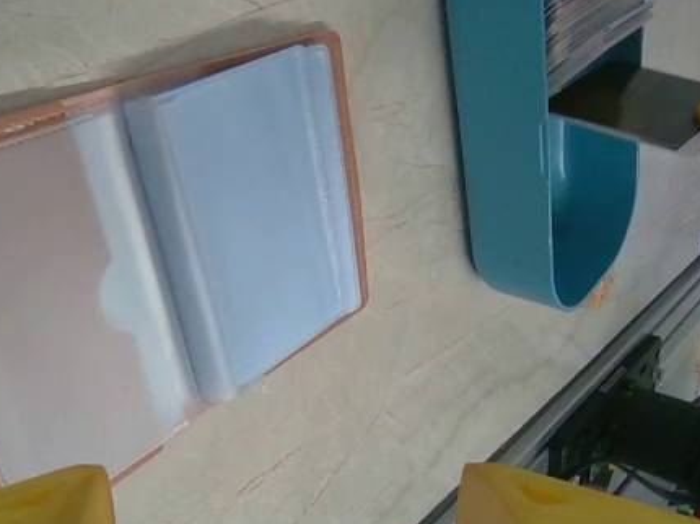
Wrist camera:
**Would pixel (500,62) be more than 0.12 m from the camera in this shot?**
Yes

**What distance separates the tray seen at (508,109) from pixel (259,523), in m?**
roughly 0.18 m

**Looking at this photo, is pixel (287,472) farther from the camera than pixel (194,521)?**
Yes

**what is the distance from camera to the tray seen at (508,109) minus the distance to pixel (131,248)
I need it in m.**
The tray seen at (508,109) sits 0.09 m further back.

